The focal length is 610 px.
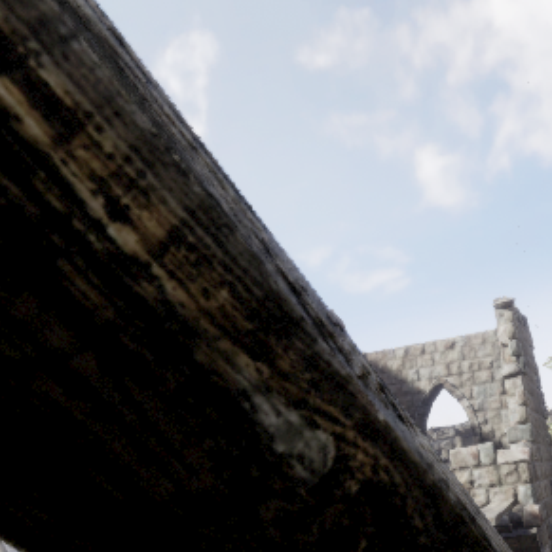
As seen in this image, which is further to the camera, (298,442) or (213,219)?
(298,442)

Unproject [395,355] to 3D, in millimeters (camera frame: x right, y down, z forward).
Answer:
(4104, 2682, 19706)

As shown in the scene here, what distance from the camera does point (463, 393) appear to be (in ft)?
59.7

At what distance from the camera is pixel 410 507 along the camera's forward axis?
70cm

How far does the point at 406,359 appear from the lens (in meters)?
19.5

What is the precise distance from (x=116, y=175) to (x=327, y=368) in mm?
281

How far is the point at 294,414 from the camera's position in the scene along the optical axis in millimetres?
594

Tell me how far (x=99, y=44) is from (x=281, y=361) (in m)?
0.31

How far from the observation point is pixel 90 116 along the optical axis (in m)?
0.49

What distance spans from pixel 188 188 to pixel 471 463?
13.2 metres

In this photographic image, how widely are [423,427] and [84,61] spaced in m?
19.5

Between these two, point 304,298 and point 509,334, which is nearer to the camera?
point 304,298

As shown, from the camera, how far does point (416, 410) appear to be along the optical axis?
18.9m

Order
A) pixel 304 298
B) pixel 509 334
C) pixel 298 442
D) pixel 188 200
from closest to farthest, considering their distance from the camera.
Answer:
1. pixel 188 200
2. pixel 298 442
3. pixel 304 298
4. pixel 509 334

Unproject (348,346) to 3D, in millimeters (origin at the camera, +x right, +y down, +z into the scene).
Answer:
(95, 89, 747)

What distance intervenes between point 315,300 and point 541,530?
42.9 ft

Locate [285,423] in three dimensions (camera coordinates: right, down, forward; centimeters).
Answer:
(1, 14, 59)

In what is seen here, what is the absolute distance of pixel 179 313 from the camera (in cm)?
52

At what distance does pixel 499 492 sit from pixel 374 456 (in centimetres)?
1292

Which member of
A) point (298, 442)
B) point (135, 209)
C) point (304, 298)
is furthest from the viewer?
point (304, 298)

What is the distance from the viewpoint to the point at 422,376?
19.0m

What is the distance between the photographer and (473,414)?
17.8 metres
